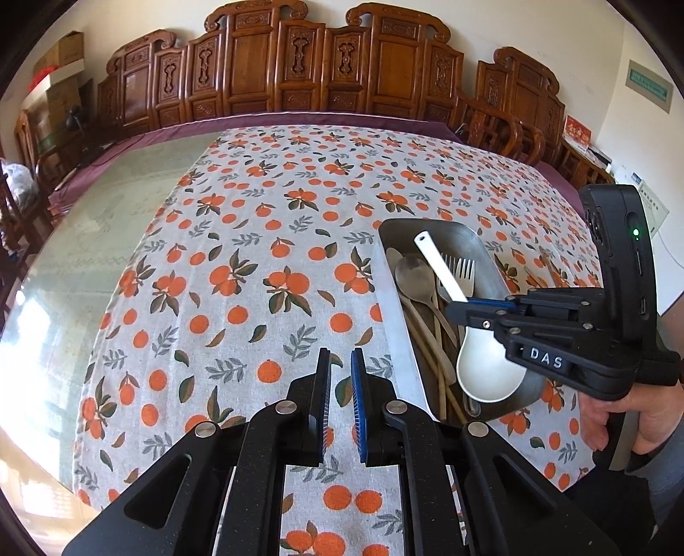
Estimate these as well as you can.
the metal tray at 383,267 distance from viewpoint ... 0.236 m
direct distance the spot at pixel 280,392–the metal tray at 383,267 ... 0.141 m
the spot at pixel 314,382 z distance from camera ... 0.096 m
line length the spot at pixel 358,495 to the spot at pixel 517,327 ... 0.164 m
the spot at pixel 304,111 depth (from camera) ... 1.010 m
